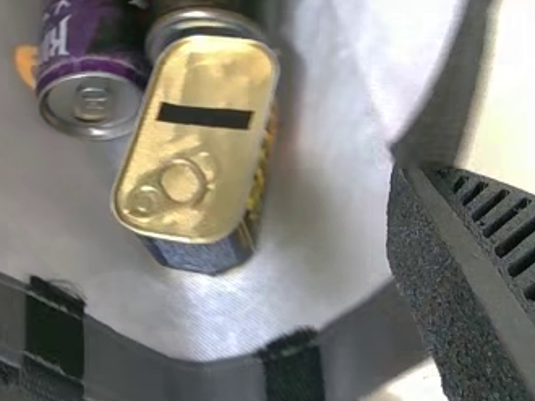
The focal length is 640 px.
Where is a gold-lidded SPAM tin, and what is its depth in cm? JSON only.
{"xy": [192, 179], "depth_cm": 26.2}
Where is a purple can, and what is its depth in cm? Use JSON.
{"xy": [91, 70], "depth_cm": 29.6}
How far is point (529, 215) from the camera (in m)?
0.092
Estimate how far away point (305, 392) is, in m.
0.240
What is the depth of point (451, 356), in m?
0.088
